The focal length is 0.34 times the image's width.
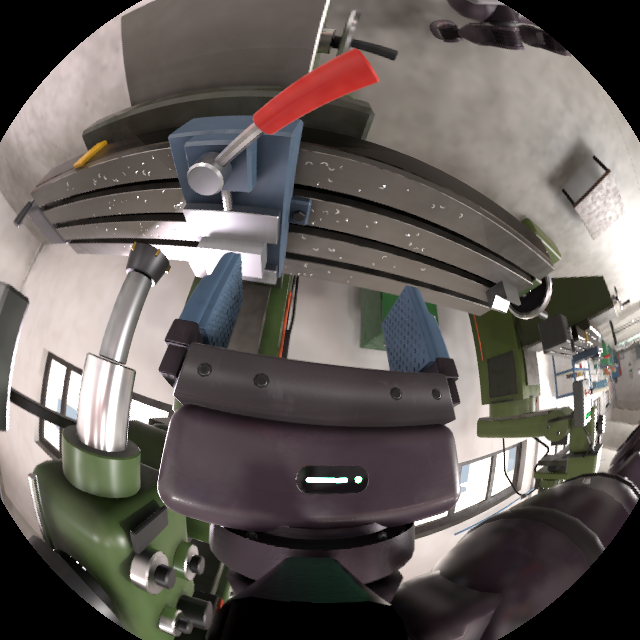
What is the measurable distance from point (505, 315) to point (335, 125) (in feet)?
6.422

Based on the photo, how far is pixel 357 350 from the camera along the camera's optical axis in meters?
1.834

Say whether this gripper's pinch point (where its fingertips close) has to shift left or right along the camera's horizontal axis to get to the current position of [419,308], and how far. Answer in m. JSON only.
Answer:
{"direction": "right", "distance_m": 0.053}

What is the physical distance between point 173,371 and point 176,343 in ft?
0.035

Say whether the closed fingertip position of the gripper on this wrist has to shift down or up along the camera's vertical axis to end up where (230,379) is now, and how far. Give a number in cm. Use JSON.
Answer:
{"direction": "down", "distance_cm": 3.4}

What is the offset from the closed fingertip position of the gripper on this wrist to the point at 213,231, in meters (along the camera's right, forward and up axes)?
(-0.123, 0.089, 0.085)

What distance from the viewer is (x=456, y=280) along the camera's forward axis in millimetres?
359

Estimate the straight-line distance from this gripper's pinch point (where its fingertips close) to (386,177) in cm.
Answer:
17.6

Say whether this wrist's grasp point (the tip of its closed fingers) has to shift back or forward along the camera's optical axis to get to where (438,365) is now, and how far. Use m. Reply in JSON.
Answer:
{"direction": "back", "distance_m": 0.043}

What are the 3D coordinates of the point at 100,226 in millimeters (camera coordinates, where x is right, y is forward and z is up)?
(-440, 255, 188)

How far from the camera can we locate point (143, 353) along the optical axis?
1450mm

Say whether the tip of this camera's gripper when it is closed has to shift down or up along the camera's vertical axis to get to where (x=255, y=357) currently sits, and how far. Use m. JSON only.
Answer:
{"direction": "down", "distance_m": 0.028}

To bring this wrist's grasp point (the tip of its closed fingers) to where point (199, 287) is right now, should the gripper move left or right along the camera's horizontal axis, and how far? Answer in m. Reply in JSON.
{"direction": "left", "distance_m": 0.054}

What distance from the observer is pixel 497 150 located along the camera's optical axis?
726mm

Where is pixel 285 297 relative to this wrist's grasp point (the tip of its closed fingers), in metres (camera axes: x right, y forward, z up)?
(-0.128, 0.675, 0.066)

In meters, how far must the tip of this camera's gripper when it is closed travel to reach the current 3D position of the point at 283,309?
0.669

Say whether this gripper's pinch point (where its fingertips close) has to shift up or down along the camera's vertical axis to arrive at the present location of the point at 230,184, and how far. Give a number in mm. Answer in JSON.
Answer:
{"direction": "up", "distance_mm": 101}

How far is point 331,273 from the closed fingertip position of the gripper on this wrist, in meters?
0.272

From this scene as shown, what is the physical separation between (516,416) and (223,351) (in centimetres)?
205.2

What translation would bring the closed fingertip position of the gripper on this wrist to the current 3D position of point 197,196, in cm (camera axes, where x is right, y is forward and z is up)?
(-13.1, 5.5, 11.5)
